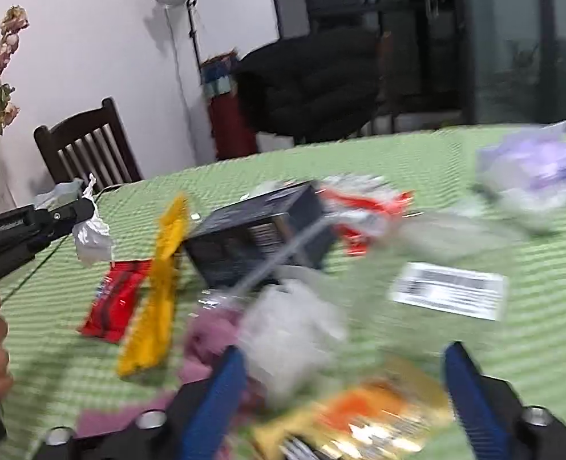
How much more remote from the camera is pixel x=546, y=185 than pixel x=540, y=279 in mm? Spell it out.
Fifty-six millimetres.
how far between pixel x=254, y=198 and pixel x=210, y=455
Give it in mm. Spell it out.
Two hundred fifty-nine millimetres.
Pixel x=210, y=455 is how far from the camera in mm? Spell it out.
Seventy-eight millimetres.
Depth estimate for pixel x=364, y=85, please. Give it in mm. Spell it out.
Nine hundred ninety-six millimetres.
